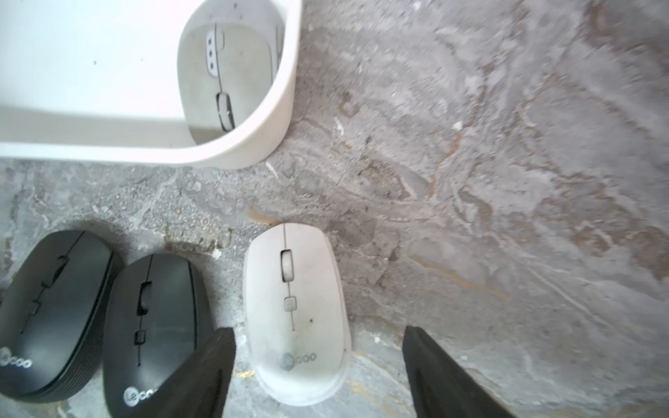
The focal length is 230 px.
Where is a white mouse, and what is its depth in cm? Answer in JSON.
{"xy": [298, 334], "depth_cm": 12.6}
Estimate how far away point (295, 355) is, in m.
0.124
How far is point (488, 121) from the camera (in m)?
0.160
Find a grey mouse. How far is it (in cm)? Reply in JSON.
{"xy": [54, 302], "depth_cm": 13.6}
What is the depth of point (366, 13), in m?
0.168
